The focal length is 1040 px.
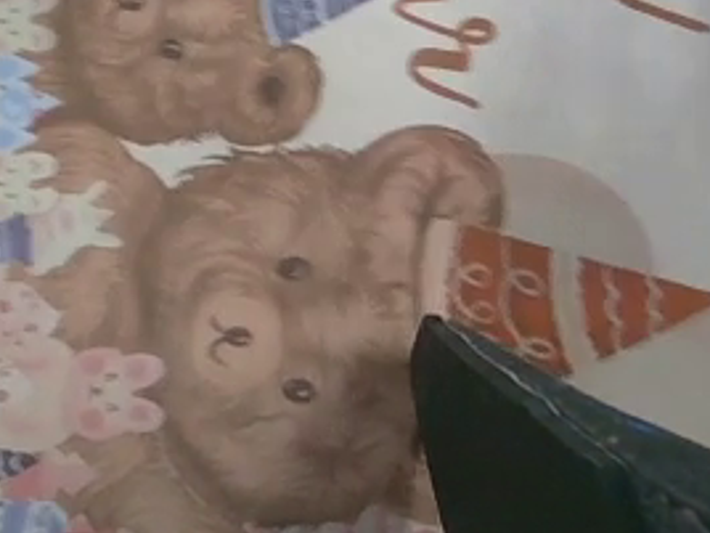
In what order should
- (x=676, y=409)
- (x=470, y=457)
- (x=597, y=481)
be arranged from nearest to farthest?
1. (x=597, y=481)
2. (x=470, y=457)
3. (x=676, y=409)

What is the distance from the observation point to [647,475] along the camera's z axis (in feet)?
0.311

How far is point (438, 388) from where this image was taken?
0.465ft

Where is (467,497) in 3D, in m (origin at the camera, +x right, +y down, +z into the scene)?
(0.013, 0.027, 0.130)

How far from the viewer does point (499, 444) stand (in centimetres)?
12.0

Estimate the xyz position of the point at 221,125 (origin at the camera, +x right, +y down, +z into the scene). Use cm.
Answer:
(-2.2, -2.3, 17.0)

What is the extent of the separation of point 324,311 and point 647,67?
61 mm

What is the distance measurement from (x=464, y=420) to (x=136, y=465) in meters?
0.057

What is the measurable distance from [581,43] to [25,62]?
0.090 meters

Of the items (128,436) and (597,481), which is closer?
(597,481)

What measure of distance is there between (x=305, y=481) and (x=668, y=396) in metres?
0.052

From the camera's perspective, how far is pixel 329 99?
0.557ft

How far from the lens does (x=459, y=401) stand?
0.133 metres

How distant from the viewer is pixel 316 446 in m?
0.160

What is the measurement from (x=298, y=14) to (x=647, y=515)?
0.108m

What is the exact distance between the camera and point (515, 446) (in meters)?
0.115

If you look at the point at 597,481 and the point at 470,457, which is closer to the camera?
the point at 597,481

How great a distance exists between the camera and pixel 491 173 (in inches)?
6.59

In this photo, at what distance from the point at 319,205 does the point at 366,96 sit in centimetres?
1.9

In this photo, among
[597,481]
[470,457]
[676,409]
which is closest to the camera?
[597,481]

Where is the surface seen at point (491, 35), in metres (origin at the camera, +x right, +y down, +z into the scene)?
(0.021, -0.036, 0.169)

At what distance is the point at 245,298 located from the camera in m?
0.165
